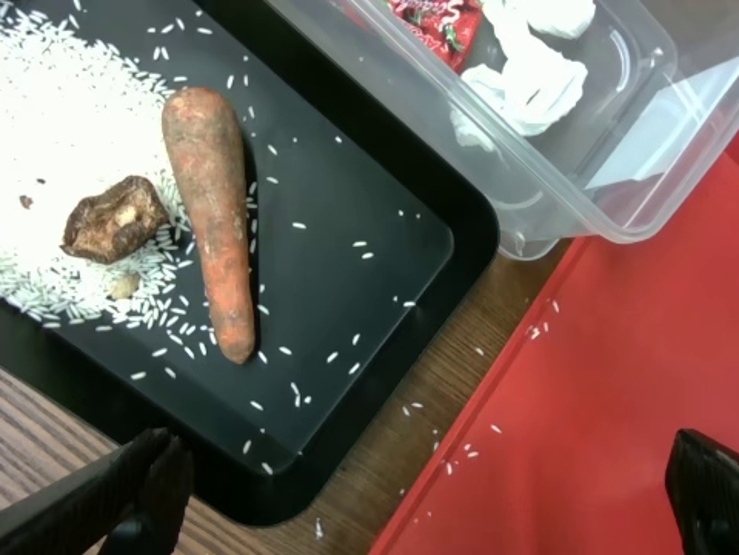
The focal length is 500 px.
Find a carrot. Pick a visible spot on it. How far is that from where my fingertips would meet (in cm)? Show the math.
Where the fingertips would meet: at (423, 456), depth ≈ 9.5 cm
Carrot: at (200, 128), depth ≈ 21.9 cm
Forward = object depth - fingertip depth = 21.9 - 9.5 = 12.4 cm
Right of the fingertips ≈ -9.9 cm
Down from the fingertips ≈ -10.0 cm
Straight-line distance = √(forward² + right² + down²) = √(12.4² + (-9.9)² + (-10.0)²) = 18.8 cm
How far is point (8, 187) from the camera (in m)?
0.23
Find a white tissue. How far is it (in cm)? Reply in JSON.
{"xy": [531, 93], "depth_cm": 27.7}
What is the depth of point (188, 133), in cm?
21.8
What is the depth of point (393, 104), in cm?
23.8
